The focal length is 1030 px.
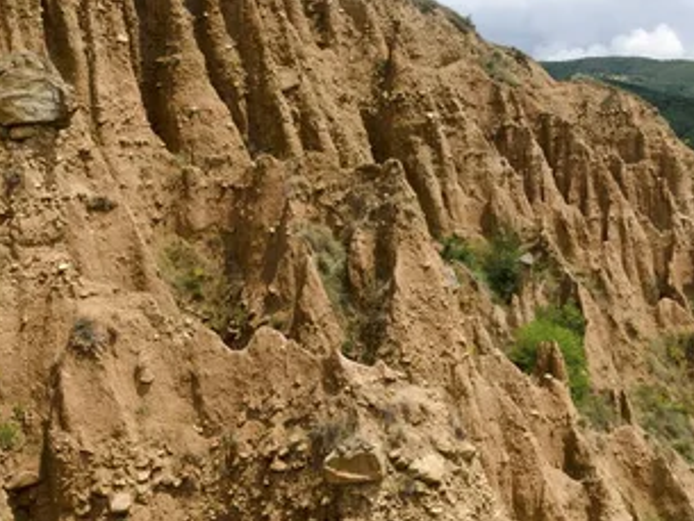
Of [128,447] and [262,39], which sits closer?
[128,447]

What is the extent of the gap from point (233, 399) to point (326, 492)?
245cm

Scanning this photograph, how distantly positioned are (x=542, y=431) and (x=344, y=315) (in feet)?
16.2

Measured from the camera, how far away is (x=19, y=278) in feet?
56.6

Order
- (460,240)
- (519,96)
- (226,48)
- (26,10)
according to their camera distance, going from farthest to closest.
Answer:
(519,96) > (460,240) > (226,48) > (26,10)

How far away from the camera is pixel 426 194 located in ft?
106

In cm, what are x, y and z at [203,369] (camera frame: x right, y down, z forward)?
(-230, 178, 1708)

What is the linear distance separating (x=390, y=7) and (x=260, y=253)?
18239 millimetres

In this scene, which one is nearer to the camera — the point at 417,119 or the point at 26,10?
the point at 26,10

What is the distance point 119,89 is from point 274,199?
4384 mm

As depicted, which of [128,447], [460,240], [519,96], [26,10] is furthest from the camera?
[519,96]

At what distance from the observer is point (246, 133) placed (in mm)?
27473

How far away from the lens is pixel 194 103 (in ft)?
84.8

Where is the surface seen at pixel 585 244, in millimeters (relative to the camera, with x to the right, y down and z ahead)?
(9058, -609, 38208)

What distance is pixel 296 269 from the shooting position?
20960 mm

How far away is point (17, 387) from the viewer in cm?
1645

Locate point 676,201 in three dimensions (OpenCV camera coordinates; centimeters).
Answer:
(1546, -279, 4678)

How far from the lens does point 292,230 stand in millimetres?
21798

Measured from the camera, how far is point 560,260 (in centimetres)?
3365

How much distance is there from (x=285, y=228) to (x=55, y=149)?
16.0 feet

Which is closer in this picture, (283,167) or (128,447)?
(128,447)

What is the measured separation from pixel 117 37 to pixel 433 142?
11547 millimetres

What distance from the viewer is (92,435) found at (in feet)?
51.6
